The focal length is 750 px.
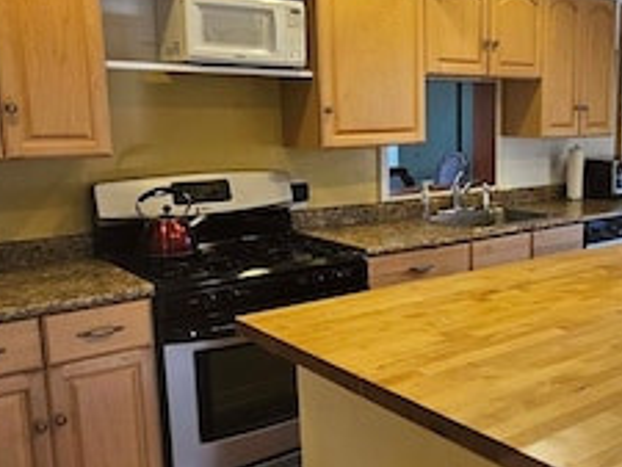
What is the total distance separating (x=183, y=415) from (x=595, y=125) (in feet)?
8.38

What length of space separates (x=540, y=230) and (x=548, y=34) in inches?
40.9

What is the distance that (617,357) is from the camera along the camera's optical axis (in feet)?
3.91

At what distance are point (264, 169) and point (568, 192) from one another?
69.9 inches

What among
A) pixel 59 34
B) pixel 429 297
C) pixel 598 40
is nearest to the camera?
pixel 429 297

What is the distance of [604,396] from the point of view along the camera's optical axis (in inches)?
41.1

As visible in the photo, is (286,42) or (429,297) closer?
(429,297)

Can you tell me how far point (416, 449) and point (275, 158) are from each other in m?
2.03

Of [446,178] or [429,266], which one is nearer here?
[429,266]

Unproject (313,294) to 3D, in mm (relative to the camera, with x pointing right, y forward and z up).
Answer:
(30, 2621, -208)

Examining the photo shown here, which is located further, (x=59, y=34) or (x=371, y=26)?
(x=371, y=26)

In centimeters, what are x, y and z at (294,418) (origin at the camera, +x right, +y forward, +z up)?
(-3, 265, -64)

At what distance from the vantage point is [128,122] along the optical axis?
290 centimetres

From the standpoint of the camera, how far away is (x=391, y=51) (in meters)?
3.07

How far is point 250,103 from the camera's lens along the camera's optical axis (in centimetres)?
312

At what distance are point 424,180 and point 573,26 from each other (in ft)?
3.58

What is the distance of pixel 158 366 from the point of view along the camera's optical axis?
2.41 metres

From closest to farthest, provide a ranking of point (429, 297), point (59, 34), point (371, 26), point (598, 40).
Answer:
point (429, 297), point (59, 34), point (371, 26), point (598, 40)

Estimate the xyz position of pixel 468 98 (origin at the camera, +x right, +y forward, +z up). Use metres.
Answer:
(0.82, 3.76, 0.70)

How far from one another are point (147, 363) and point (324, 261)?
25.6 inches

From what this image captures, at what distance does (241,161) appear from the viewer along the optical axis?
10.3 ft

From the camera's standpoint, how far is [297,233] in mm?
3184

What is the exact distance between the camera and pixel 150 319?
2379 millimetres
